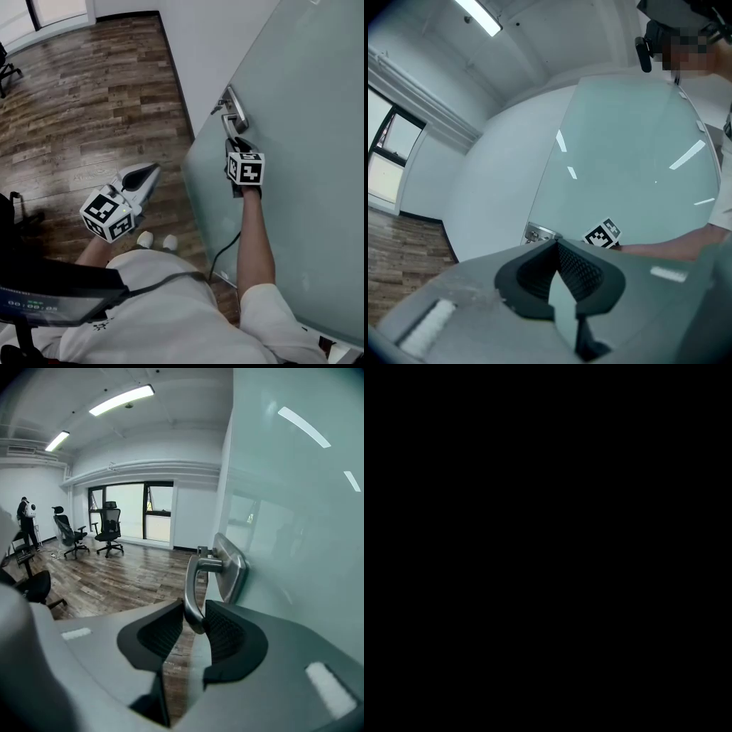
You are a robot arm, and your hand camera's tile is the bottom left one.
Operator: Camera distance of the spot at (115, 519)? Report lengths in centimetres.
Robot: 242.1 cm
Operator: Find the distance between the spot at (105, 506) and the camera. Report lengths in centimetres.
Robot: 231.1 cm
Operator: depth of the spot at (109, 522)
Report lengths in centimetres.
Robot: 240.6 cm
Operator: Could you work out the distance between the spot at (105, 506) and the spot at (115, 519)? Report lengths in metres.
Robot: 0.427 m
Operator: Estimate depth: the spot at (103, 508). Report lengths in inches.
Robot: 90.0 in
